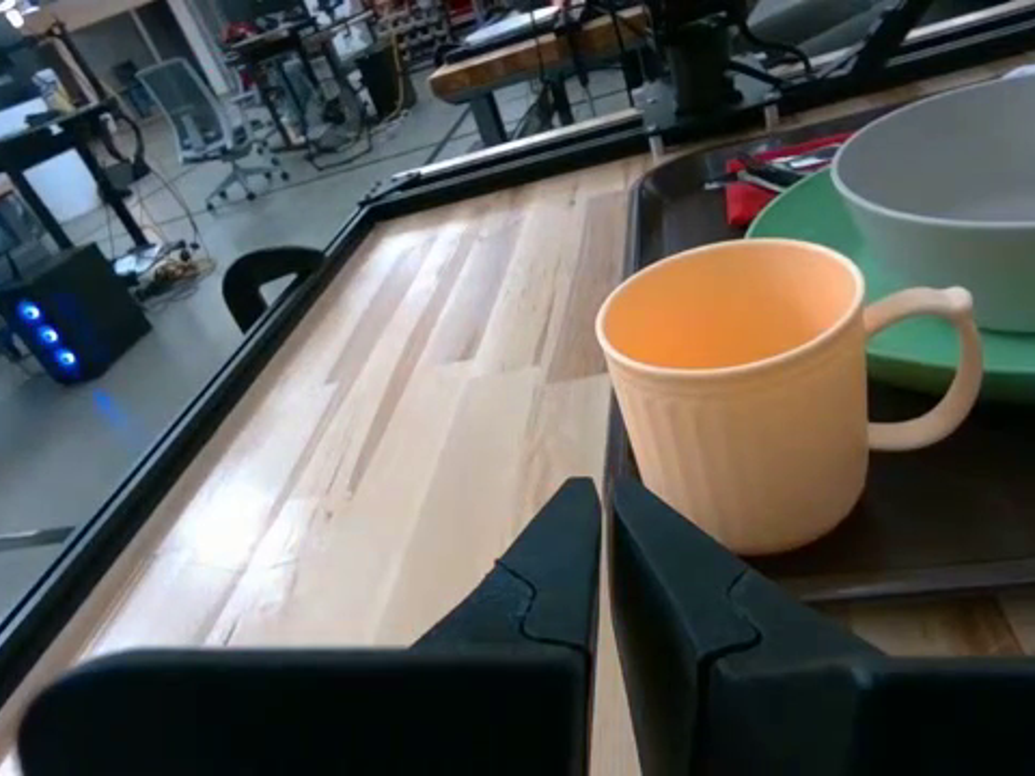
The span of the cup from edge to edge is 12 cm.
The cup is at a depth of 27 cm.
